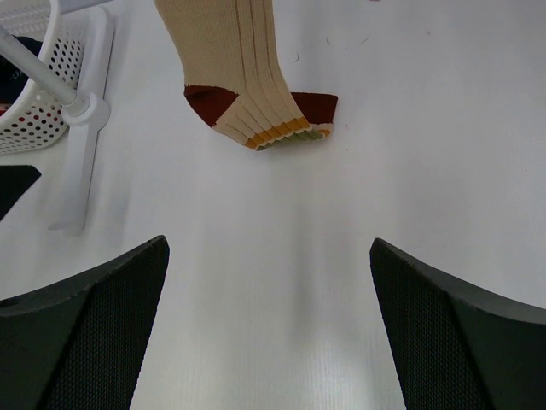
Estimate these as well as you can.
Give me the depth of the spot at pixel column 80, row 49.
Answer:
19.5 inches
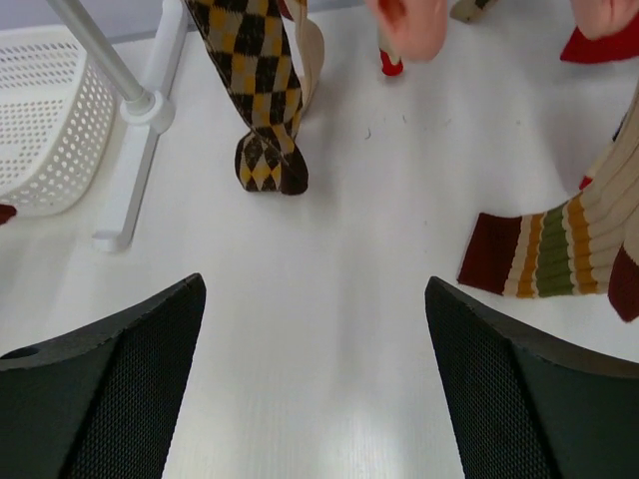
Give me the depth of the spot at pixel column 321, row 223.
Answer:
15.5 inches
